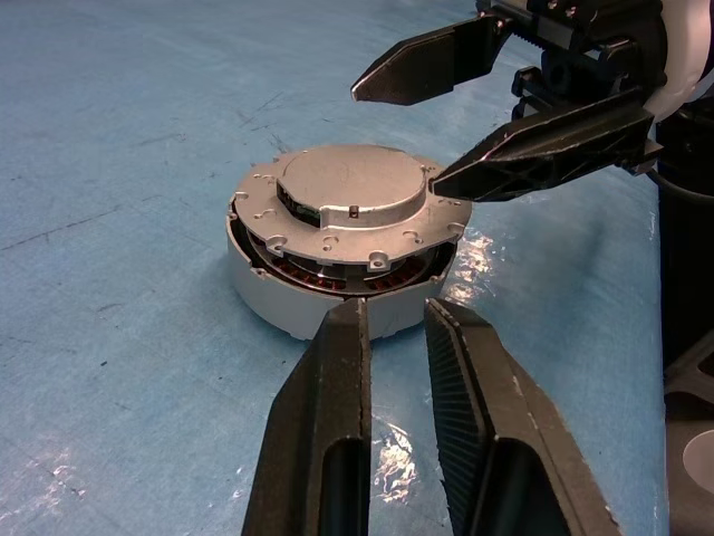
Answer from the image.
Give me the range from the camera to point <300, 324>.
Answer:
approximately 15.8 centimetres
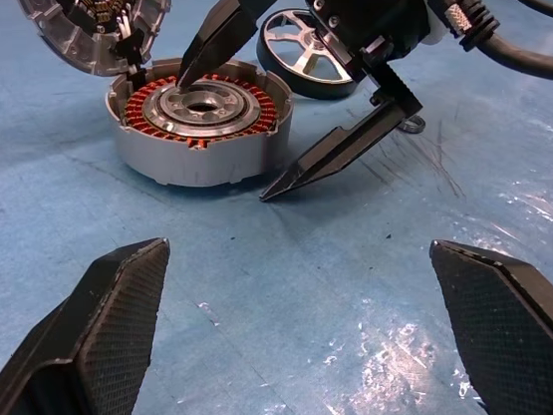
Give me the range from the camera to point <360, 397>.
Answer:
approximately 12.5 centimetres
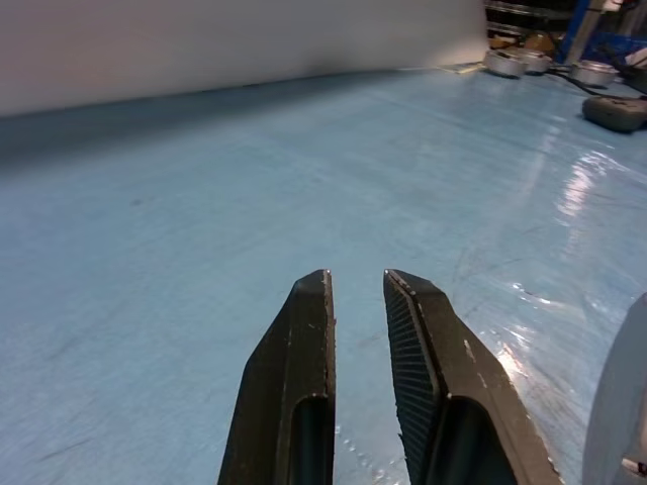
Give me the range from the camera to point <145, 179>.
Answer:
approximately 31.8 centimetres
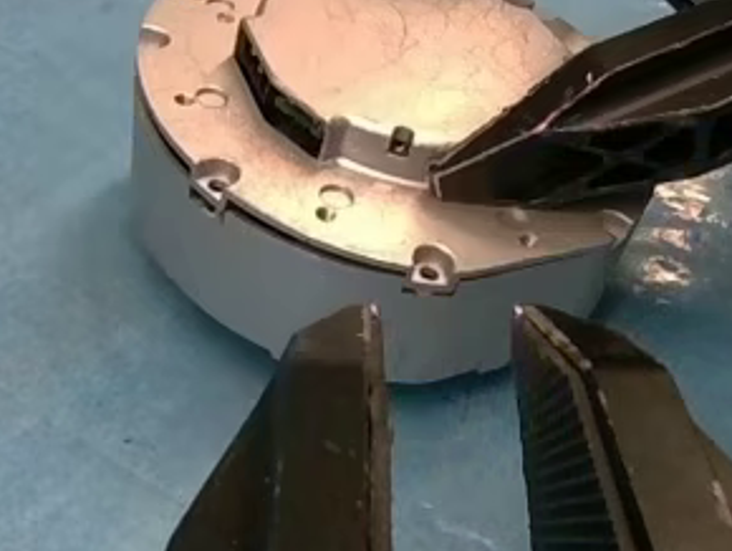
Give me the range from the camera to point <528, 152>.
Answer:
approximately 14.6 centimetres
